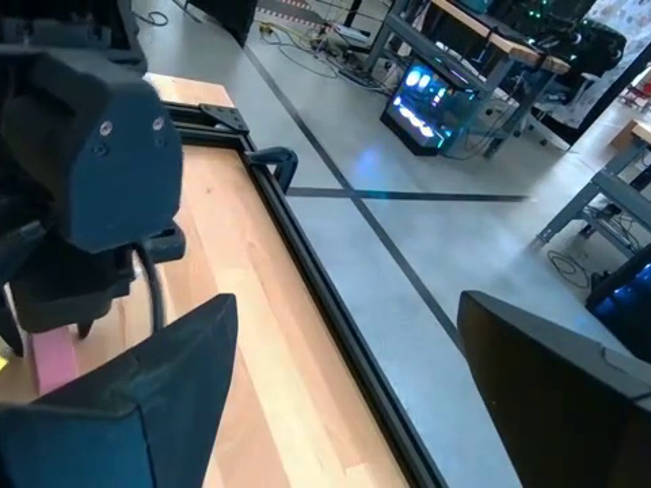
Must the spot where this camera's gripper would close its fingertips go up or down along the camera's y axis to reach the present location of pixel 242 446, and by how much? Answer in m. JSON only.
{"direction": "down", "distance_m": 0.136}

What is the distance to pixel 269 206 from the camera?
552 millimetres

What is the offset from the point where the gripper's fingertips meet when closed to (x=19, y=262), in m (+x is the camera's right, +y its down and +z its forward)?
(-0.146, -0.009, 0.085)

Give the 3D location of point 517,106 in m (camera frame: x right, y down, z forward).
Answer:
(1.510, -1.090, 3.530)

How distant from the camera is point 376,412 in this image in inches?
15.59

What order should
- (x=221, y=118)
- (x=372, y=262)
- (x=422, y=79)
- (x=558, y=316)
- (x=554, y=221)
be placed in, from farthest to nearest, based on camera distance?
(x=422, y=79) → (x=554, y=221) → (x=558, y=316) → (x=372, y=262) → (x=221, y=118)

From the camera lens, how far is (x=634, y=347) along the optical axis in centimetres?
233.5

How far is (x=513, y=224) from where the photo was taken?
2908mm

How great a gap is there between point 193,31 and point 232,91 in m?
0.83

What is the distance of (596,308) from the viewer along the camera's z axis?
97.36 inches

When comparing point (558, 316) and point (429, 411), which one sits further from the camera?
point (558, 316)

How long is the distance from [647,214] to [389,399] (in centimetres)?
255.6

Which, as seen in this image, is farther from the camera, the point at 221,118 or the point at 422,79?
the point at 422,79

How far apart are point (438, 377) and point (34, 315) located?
1616 mm

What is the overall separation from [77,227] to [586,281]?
10.006ft

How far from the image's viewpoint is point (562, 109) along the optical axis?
4.28 meters

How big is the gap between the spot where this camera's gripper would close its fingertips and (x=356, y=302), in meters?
1.67

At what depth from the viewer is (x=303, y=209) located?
2.07 metres

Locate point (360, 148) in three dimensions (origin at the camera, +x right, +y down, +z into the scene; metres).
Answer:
(0.214, -0.608, 2.794)

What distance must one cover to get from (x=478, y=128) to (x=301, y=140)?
1.66 meters

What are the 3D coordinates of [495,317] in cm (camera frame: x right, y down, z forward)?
(3.4, 1.5, 9.0)

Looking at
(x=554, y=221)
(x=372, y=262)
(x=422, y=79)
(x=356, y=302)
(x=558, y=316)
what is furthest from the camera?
(x=422, y=79)

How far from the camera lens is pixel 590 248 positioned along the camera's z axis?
309.1 centimetres

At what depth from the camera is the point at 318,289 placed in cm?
46.9

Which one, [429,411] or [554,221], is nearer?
[429,411]

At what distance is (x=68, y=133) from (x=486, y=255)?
2515mm

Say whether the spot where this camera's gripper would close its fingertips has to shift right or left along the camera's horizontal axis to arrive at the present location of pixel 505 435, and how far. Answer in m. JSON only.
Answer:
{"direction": "right", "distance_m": 0.031}
